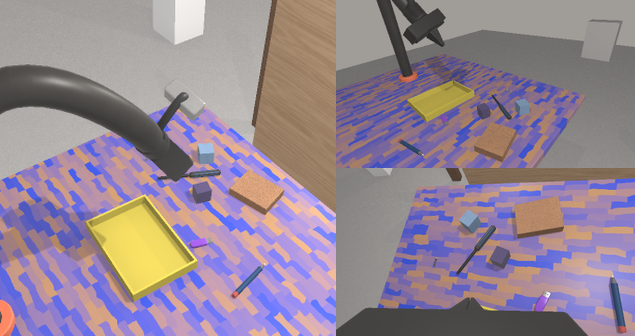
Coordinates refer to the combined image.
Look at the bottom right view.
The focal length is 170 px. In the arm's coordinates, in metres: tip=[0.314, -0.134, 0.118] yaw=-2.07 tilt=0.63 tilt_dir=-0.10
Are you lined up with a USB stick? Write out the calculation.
USB stick: at (542, 302)
Going straight down, the gripper lands at: (502, 313)
Offset right in the image ~ 0.081 m
Offset up in the image ~ 0.025 m
Image right, in the arm's axes = (cos(yaw), sin(yaw)) = (cos(-2.07), sin(-2.07)) = (-0.479, -0.878)
Image up, in the arm's axes = (-sin(yaw), cos(yaw)) = (0.878, -0.479)
Move = offset right * image right + offset up * image up = 0.081 * (-0.479, -0.878) + 0.025 * (0.878, -0.479) = (-0.017, -0.083) m
Target = tip + move = (0.314, -0.134) + (-0.017, -0.083) = (0.297, -0.217) m
Length of the move = sqrt((-0.017)**2 + (-0.083)**2) = 0.085 m
Lined up (within 0.02 m)? 0.085 >= 0.02, so no
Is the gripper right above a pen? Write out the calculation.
Pen: at (618, 306)
Going straight down, the gripper lands at: (502, 313)
Offset right in the image ~ 0.210 m
Offset up in the image ~ 0.016 m
Image right, in the arm's axes = (cos(yaw), sin(yaw)) = (cos(-2.07), sin(-2.07)) = (-0.479, -0.878)
Image up, in the arm's axes = (-sin(yaw), cos(yaw)) = (0.878, -0.479)
Move = offset right * image right + offset up * image up = 0.210 * (-0.479, -0.878) + 0.016 * (0.878, -0.479) = (-0.087, -0.192) m
Target = tip + move = (0.314, -0.134) + (-0.087, -0.192) = (0.227, -0.326) m
Length of the move = sqrt((-0.087)**2 + (-0.192)**2) = 0.211 m
Lined up (within 0.02 m)? 0.211 >= 0.02, so no
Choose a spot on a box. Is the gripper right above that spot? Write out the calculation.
Box: at (539, 217)
Going straight down, the gripper lands at: (502, 313)
Offset right in the image ~ 0.087 m
Offset up in the image ~ 0.215 m
Image right, in the arm's axes = (cos(yaw), sin(yaw)) = (cos(-2.07), sin(-2.07)) = (-0.479, -0.878)
Image up, in the arm's axes = (-sin(yaw), cos(yaw)) = (0.878, -0.479)
Move = offset right * image right + offset up * image up = 0.087 * (-0.479, -0.878) + 0.215 * (0.878, -0.479) = (0.147, -0.179) m
Target = tip + move = (0.314, -0.134) + (0.147, -0.179) = (0.461, -0.313) m
Length of the move = sqrt(0.147**2 + (-0.179)**2) = 0.232 m
Lined up (within 0.02 m)? 0.232 >= 0.02, so no
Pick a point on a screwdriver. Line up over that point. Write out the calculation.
Screwdriver: at (478, 246)
Going straight down, the gripper lands at: (502, 313)
Offset right in the image ~ -0.057 m
Offset up in the image ~ 0.163 m
Image right, in the arm's axes = (cos(yaw), sin(yaw)) = (cos(-2.07), sin(-2.07)) = (-0.479, -0.878)
Image up, in the arm's axes = (-sin(yaw), cos(yaw)) = (0.878, -0.479)
Move = offset right * image right + offset up * image up = -0.057 * (-0.479, -0.878) + 0.163 * (0.878, -0.479) = (0.170, -0.028) m
Target = tip + move = (0.314, -0.134) + (0.170, -0.028) = (0.484, -0.162) m
Length of the move = sqrt(0.170**2 + (-0.028)**2) = 0.172 m
Already lined up (within 0.02 m)? 0.172 >= 0.02, so no
